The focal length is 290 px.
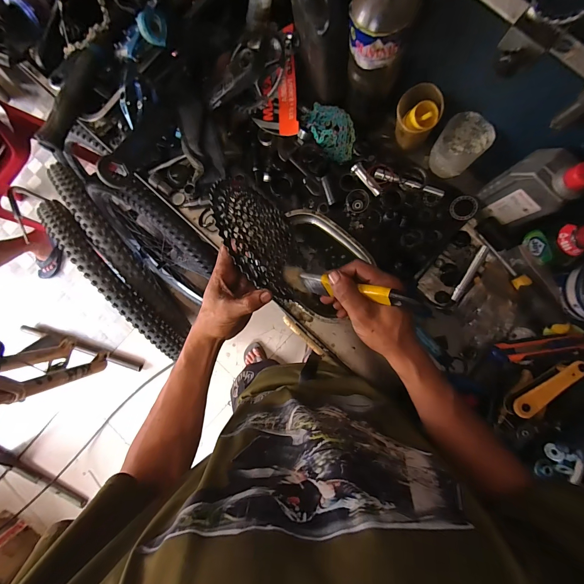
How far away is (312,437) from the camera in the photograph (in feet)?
0.962

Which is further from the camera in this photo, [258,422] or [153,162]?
[153,162]

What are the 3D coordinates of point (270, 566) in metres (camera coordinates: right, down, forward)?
(-0.013, 0.164, 0.174)

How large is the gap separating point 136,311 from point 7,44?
0.570 metres

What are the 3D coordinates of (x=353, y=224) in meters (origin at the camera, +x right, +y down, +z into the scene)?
(0.116, -0.127, 0.546)

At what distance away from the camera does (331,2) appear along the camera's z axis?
14.92 inches

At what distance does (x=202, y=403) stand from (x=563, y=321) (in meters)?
0.581

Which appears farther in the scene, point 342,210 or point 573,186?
point 342,210

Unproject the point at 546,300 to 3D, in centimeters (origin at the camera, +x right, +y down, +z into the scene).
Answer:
(41.8, 1.4, 47.9)

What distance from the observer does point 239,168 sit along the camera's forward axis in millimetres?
570

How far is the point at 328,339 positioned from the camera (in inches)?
21.34

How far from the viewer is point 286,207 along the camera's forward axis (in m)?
0.553

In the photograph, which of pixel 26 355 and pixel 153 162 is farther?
pixel 26 355

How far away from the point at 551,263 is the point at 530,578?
43.6 centimetres

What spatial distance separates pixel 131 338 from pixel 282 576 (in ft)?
5.088

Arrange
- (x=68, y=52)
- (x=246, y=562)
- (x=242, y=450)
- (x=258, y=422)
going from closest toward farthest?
(x=246, y=562) → (x=242, y=450) → (x=258, y=422) → (x=68, y=52)

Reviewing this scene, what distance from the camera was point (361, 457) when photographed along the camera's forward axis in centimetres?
26.4

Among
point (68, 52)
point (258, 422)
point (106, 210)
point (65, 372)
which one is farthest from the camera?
point (106, 210)

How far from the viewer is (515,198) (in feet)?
1.417

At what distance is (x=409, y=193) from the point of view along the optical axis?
0.535 m

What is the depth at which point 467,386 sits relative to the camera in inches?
19.98

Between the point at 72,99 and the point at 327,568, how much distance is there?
2.301 feet

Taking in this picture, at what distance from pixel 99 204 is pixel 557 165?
1213 millimetres
